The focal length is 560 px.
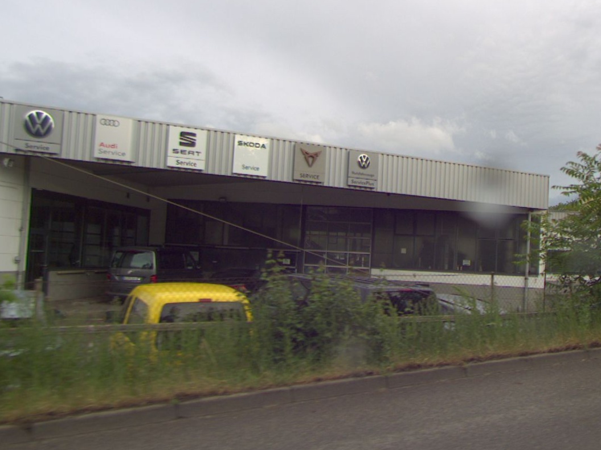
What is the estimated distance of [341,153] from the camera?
776 inches

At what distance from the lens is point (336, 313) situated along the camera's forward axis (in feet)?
21.4

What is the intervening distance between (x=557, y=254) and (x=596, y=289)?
850 millimetres

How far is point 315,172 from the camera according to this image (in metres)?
19.3

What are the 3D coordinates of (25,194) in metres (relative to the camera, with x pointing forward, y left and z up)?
(18.44, 8.35, 0.89)

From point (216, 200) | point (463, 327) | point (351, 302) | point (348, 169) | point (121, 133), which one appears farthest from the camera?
point (216, 200)

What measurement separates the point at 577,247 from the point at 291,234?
1677cm

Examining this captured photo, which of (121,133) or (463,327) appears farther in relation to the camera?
(121,133)

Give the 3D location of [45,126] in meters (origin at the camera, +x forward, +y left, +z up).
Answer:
(16.77, 7.07, 2.67)

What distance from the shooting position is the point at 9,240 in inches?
703

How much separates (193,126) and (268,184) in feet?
24.3

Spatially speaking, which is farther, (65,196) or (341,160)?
(65,196)

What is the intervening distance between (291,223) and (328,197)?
1.95 metres

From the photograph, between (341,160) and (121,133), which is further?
(341,160)

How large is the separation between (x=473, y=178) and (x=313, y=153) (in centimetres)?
679

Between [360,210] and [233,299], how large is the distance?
726 inches

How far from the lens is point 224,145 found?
1845 centimetres

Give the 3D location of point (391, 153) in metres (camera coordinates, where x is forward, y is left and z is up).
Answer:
(20.36, -3.36, 2.51)

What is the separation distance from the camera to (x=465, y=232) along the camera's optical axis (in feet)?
76.3

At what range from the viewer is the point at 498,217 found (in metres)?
23.0

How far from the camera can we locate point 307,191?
2468 cm

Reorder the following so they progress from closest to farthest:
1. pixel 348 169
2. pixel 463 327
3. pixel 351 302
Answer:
pixel 351 302 < pixel 463 327 < pixel 348 169

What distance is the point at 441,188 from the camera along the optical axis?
2100cm
